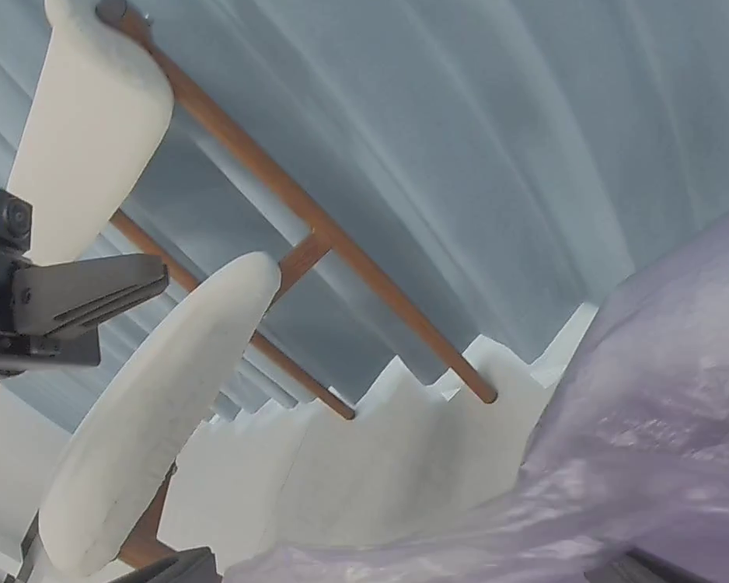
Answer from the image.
**Question:** Give the depth of the point at 205,249 relative to the camera.
**Answer:** Approximately 663 mm.

**Question:** distance camera the point at 193,392
**Answer:** Depth: 262 mm.

**Question:** Give the depth of the point at 375,106 relative to the camera.
**Answer:** Around 415 mm.

**Question:** Is it the point at 95,510 or the point at 472,165 that's farther from the camera?
**Answer:** The point at 472,165.

